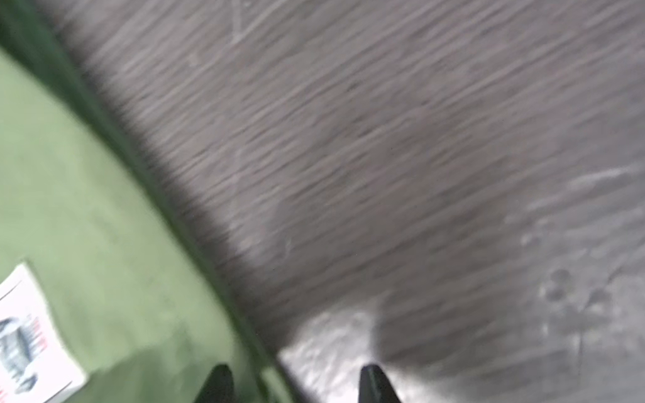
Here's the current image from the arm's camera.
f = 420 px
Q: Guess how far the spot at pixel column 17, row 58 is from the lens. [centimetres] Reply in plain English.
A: I'd estimate 10.5 centimeters.
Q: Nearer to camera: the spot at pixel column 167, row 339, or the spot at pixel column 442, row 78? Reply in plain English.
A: The spot at pixel column 442, row 78 is closest.
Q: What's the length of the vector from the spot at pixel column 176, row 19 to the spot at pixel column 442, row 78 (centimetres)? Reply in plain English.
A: 6.7 centimeters
